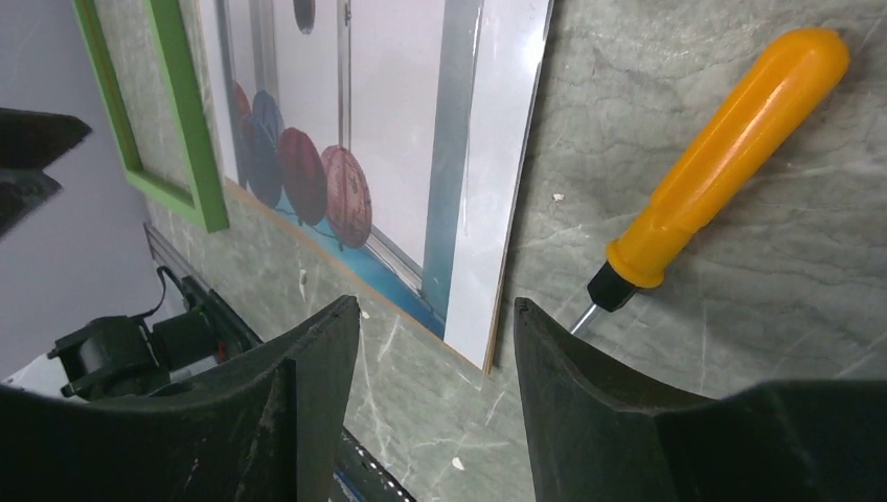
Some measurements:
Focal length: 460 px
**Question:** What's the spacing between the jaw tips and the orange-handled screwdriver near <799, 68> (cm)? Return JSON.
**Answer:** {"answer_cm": 11.2}

